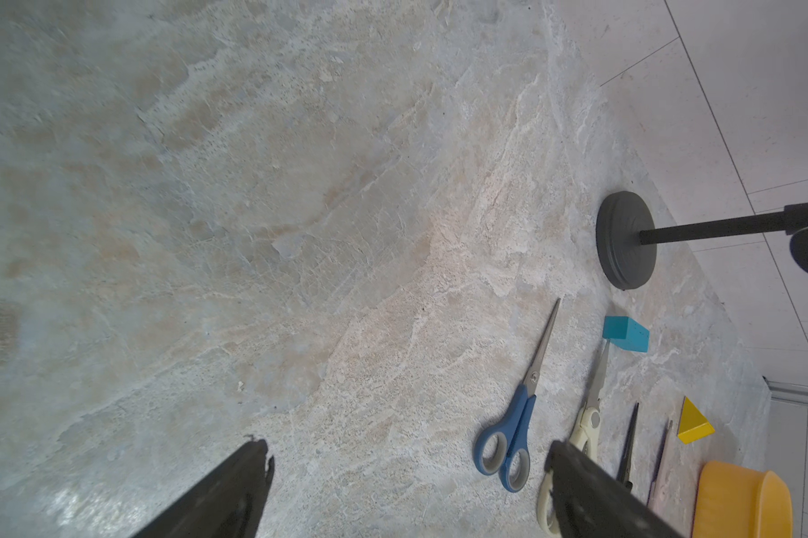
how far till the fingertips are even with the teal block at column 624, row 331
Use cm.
20.6cm
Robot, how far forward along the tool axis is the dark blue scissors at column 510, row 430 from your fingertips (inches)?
4.4in
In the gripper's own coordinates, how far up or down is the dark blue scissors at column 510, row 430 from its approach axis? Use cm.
down 13.1cm
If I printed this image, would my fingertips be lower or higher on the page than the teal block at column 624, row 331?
lower
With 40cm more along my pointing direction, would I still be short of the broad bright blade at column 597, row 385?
no
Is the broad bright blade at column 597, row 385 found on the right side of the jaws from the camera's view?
yes
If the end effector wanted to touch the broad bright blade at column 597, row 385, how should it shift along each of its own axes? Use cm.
right 19.9cm, down 15.0cm, forward 17.8cm
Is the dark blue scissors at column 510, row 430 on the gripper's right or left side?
right
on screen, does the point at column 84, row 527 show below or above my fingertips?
below
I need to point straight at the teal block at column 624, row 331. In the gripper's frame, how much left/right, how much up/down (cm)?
right 23.1cm, down 10.4cm
